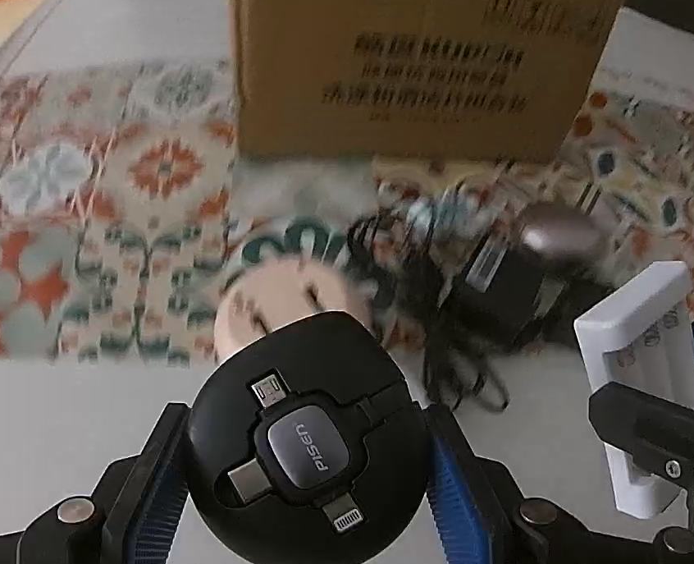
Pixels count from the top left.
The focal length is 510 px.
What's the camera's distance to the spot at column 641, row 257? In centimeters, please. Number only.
31.6
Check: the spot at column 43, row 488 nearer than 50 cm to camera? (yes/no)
yes
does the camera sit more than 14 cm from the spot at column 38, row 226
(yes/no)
yes
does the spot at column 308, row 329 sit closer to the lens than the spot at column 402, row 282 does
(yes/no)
yes
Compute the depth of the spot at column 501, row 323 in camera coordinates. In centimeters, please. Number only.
23.9
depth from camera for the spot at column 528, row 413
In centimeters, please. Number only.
24.0
